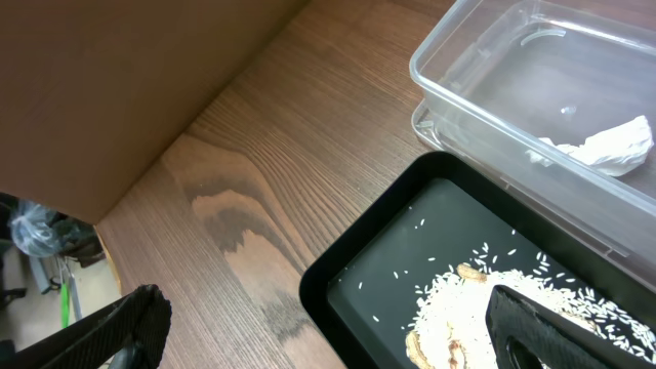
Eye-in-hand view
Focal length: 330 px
I'd like the distance from the camera to the spot at pixel 33,58. Around 0.355 m.
The spot at pixel 173,223 or the spot at pixel 394,156, farther from camera? The spot at pixel 173,223.
how far away is the spot at pixel 132,174 from the spot at pixel 394,156 Around 0.388 m.
quick q: the spot at pixel 531,104 under 0.5 m from the cam? Yes.
distance from camera to the spot at pixel 132,174? Around 0.494 m.
I want the depth gap: how far behind the spot at pixel 90,344 is the spot at pixel 159,74? Around 0.375 m.
